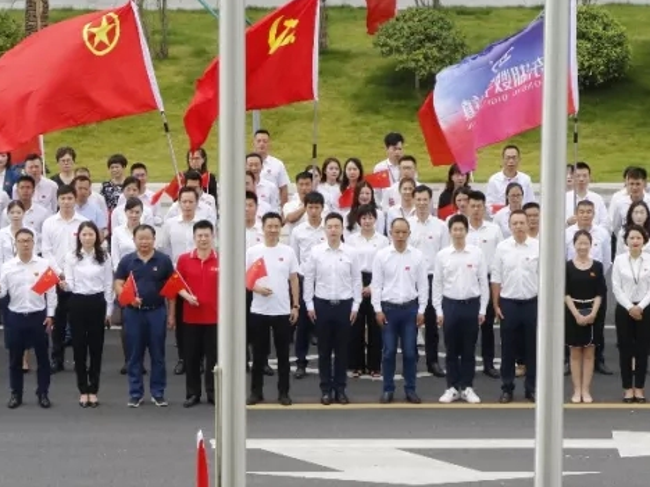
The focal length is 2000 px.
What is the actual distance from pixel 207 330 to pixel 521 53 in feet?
11.7

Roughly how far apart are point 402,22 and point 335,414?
1622 cm

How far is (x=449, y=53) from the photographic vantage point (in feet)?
106

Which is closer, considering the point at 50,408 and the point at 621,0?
the point at 50,408

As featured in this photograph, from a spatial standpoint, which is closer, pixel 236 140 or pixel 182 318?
pixel 236 140

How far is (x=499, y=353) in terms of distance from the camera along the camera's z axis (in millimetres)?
19250

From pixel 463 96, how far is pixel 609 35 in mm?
16143

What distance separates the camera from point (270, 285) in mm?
17147

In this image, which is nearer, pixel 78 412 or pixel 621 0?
pixel 78 412

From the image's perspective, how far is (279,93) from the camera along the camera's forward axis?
1632 cm

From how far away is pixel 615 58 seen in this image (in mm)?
31941

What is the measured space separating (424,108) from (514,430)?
3202 mm

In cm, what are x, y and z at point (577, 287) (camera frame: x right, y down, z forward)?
(216, 38, 1714)

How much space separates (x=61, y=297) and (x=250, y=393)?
6.67 feet

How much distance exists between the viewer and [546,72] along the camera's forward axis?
8351 mm

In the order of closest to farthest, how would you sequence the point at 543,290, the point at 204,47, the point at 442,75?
1. the point at 543,290
2. the point at 442,75
3. the point at 204,47

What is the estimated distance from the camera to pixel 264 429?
16.5 m

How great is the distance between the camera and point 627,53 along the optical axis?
106ft

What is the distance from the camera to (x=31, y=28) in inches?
1223

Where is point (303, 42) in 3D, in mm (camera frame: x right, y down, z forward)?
(-177, -1651, 16448)

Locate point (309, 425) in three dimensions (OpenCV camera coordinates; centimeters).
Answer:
(-13, 151, 1656)

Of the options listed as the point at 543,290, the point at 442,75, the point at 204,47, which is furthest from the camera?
the point at 204,47

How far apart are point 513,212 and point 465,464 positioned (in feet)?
11.4
